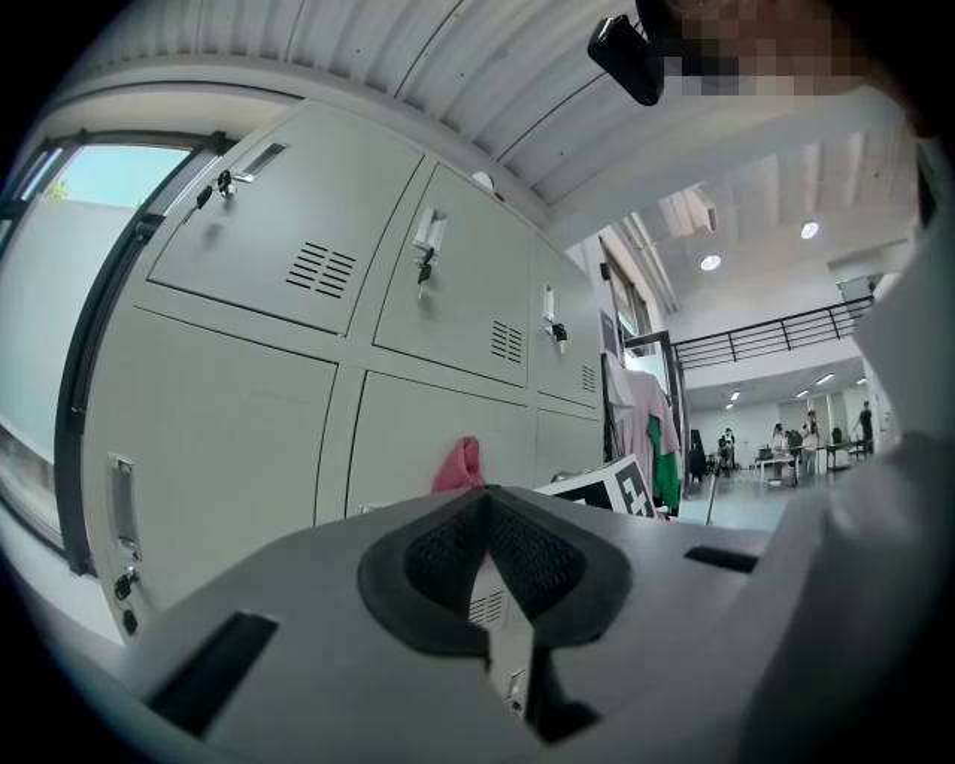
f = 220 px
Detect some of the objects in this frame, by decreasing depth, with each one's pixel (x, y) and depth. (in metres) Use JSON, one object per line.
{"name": "window", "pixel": [631, 311], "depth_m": 3.896}
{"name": "pink cloth", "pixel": [649, 397], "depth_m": 1.025}
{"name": "green garment", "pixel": [664, 467], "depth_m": 0.919}
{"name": "grey metal locker", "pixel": [563, 293], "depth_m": 0.539}
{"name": "grey metal locker", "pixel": [564, 442], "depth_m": 0.443}
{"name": "grey metal locker", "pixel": [472, 315], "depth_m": 0.344}
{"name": "pink cloth", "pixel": [460, 469], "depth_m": 0.254}
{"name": "grey metal locker", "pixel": [405, 431], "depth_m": 0.254}

